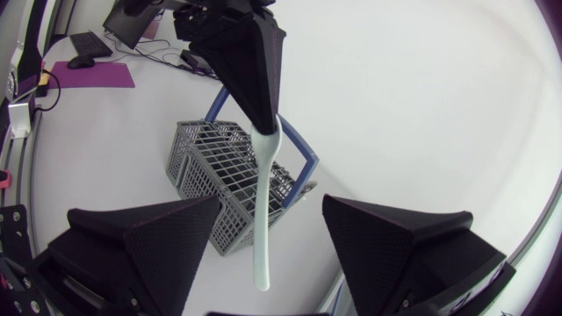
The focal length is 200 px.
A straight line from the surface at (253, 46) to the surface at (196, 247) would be 114 mm long.
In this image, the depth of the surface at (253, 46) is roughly 107 mm.
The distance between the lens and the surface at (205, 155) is 301 mm.
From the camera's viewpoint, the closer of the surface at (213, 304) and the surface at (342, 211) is the surface at (342, 211).
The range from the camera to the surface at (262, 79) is 116 mm.
